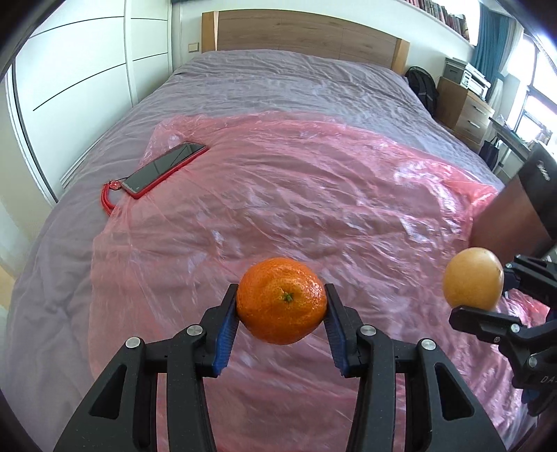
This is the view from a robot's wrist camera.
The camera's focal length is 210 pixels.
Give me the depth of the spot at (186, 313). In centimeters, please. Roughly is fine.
17 cm.
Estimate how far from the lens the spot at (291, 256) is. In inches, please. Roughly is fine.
8 in.
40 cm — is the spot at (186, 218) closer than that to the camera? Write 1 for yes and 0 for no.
1
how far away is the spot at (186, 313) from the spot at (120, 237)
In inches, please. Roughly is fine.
5 in.
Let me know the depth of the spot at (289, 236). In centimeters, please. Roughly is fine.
22 cm.
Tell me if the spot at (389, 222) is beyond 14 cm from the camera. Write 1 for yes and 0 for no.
1
